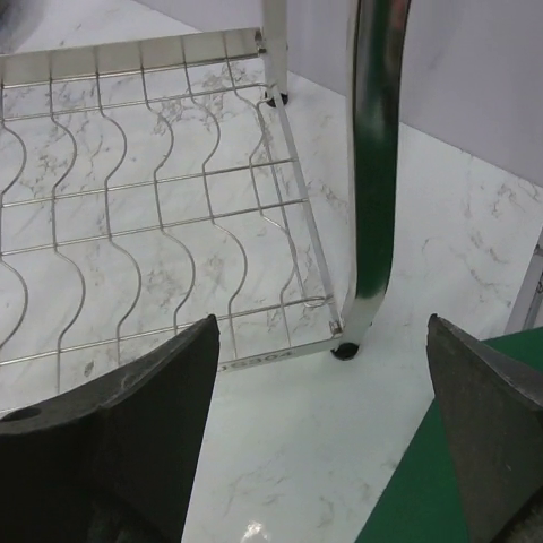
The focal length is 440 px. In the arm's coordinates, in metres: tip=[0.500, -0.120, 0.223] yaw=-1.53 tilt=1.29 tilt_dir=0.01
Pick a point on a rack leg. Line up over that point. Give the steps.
Rack leg: at (278, 40)
Where the gripper would land: (295, 411)
Error right in the picture: about -0.024 m
Error up in the picture: about 0.291 m
Picture right, in the arm's axes = (cos(yaw), sin(yaw)) = (cos(-1.53), sin(-1.53)) = (0.041, -0.999)
Picture up, in the arm's axes = (-sin(yaw), cos(yaw)) = (0.999, 0.041)
Move = error right * picture right + error up * picture up = -0.024 * (0.041, -0.999) + 0.291 * (0.999, 0.041) = (0.290, 0.036) m
Goal = tip + move = (0.500, -0.120) + (0.290, 0.036) = (0.790, -0.084) m
Distance to move = sqrt(0.290^2 + 0.036^2) = 0.292 m
Lined up to begin with (within 0.02 m)? 0.292 >= 0.02, so no
